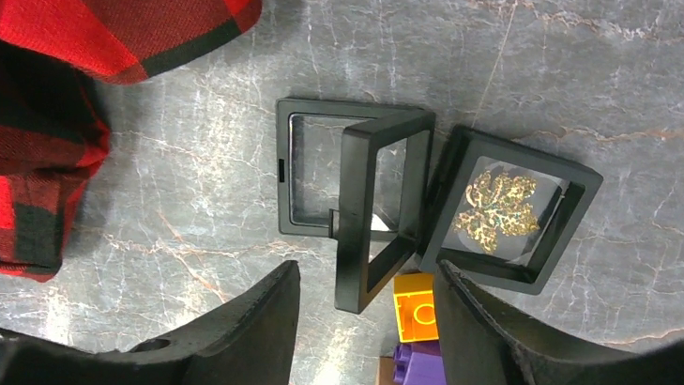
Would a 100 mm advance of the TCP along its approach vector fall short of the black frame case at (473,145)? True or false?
False
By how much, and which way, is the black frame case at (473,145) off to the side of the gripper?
The off-center distance of the black frame case at (473,145) from the gripper centerline is 45 mm to the right.
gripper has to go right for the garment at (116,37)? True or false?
False
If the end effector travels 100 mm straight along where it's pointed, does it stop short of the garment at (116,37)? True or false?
False
